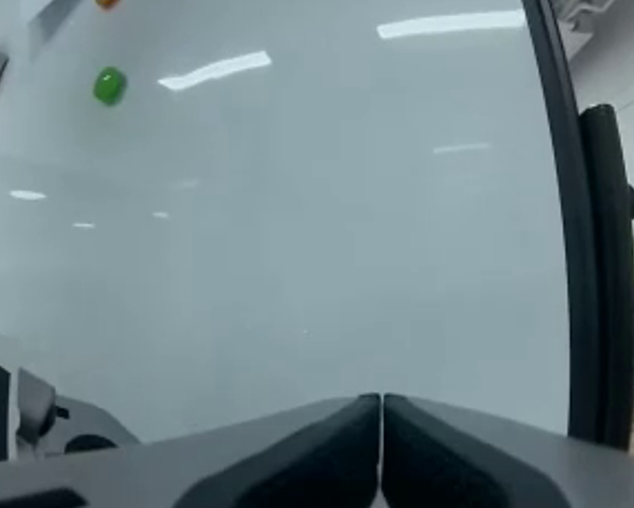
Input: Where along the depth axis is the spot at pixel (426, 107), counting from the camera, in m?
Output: 0.187 meters
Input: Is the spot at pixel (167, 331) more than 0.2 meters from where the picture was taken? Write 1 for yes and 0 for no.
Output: 1
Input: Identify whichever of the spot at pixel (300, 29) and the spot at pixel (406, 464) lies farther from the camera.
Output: the spot at pixel (300, 29)
